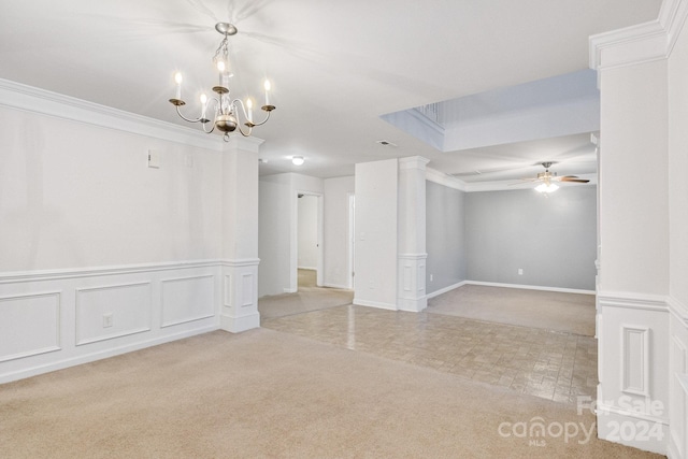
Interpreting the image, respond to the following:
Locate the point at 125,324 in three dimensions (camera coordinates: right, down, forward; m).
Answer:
(-2.25, 0.97, 3.57)

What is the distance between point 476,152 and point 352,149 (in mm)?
1827

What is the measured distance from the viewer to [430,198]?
654cm

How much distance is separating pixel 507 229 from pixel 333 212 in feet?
13.1

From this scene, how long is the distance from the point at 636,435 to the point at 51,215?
4627 millimetres

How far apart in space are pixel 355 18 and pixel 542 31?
114 centimetres

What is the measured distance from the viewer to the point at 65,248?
3.17 metres

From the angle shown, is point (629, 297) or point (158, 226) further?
point (158, 226)

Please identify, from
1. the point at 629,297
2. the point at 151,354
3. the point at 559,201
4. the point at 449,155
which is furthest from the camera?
the point at 559,201

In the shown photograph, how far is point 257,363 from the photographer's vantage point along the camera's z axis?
3271mm

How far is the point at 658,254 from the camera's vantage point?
1975mm

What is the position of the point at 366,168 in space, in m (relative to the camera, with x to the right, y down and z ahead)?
(0.38, -1.04, 5.92)

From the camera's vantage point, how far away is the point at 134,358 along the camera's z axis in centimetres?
340

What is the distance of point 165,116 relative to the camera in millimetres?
3609

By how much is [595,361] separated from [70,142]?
537cm

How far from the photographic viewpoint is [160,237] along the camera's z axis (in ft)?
12.7

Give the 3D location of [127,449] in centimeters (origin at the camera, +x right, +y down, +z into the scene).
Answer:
(-123, 125, 197)

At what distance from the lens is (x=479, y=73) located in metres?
2.64

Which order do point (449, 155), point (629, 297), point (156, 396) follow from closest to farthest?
point (629, 297) < point (156, 396) < point (449, 155)

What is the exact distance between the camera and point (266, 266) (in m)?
7.16

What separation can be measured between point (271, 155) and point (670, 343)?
4.89 m

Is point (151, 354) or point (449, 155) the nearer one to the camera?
point (151, 354)
